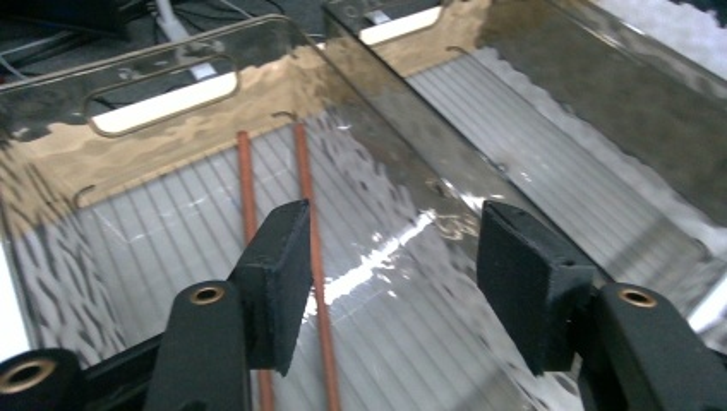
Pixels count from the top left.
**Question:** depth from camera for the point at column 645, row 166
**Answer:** 27.0cm.

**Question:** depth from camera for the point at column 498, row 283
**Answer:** 9.0cm.

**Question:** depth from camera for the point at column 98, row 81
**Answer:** 18.4cm.

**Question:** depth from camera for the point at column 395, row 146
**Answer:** 18.5cm.

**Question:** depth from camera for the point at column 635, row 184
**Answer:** 27.2cm.

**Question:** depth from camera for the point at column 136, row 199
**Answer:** 22.4cm.

